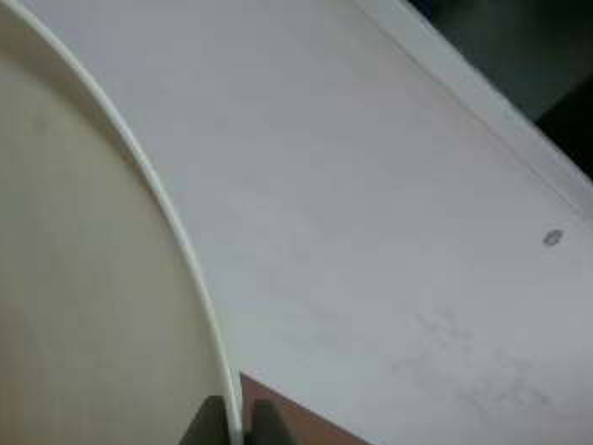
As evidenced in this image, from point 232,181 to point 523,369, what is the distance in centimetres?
41.7

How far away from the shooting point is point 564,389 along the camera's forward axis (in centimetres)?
69.5

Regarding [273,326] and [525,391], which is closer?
[273,326]

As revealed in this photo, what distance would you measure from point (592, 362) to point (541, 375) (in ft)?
0.192

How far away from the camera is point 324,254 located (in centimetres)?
55.3

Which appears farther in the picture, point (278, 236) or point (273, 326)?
point (273, 326)

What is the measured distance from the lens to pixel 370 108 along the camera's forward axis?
48.0 cm

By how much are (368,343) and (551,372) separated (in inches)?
8.98

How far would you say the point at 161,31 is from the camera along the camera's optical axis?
42.5 centimetres

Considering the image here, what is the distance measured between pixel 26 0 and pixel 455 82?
0.349 metres

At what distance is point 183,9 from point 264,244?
0.228m

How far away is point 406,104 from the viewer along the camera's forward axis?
48.3cm

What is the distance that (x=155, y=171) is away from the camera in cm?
48.5

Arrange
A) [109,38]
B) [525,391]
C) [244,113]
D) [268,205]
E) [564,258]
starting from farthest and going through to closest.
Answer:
1. [525,391]
2. [564,258]
3. [268,205]
4. [244,113]
5. [109,38]

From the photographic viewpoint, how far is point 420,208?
538mm

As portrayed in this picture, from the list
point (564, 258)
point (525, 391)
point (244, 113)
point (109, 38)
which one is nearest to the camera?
point (109, 38)

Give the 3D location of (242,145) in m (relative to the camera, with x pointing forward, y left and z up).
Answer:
(0.483, 0.048, 0.067)

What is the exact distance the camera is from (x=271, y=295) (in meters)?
0.571

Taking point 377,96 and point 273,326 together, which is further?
point 273,326

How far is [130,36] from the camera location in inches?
16.67

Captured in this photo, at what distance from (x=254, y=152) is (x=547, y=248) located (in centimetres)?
31.3

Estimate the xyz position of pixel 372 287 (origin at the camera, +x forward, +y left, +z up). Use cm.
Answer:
(58.0, -7.6, -6.7)

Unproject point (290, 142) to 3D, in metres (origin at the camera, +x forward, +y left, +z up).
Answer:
(0.487, 0.007, 0.070)
